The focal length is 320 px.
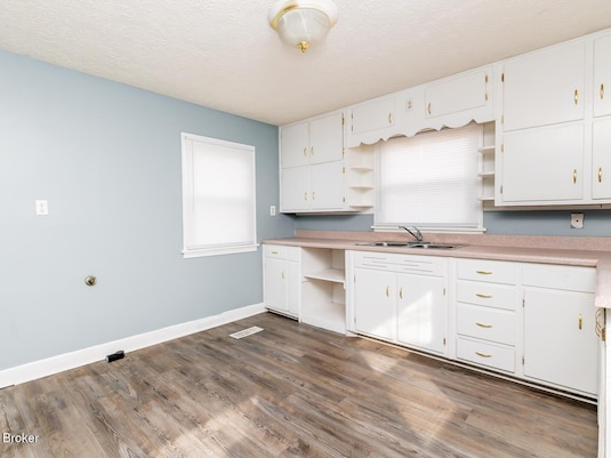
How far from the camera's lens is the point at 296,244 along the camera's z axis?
360cm

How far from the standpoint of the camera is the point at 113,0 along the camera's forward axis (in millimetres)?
1692

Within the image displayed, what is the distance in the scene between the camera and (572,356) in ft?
7.01

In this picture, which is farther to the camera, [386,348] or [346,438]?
[386,348]

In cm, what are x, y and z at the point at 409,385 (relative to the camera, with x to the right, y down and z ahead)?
(73, 111, 229)

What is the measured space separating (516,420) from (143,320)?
9.66ft

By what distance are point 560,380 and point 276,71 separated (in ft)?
9.90

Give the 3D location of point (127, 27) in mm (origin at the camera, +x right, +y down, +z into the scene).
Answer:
(-1137, -1279, 1944)

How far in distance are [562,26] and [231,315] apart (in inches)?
147

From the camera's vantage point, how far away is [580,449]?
1691 mm

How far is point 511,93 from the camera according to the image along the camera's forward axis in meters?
2.55

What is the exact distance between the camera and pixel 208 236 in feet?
11.4

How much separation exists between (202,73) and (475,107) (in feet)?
7.50

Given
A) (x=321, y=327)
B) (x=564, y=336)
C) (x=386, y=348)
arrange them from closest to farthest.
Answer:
(x=564, y=336)
(x=386, y=348)
(x=321, y=327)

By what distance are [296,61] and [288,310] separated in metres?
2.62

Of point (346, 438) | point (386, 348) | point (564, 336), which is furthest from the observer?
point (386, 348)

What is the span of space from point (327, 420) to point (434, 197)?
2.35 metres

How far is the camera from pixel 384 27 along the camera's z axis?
2.08 meters

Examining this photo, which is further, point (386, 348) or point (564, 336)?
point (386, 348)

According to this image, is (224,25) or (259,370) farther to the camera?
(259,370)

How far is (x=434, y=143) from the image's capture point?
3.27 metres

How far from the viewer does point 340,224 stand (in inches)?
159

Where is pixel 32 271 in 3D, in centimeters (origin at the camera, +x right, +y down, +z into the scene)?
(-210, 32, 230)
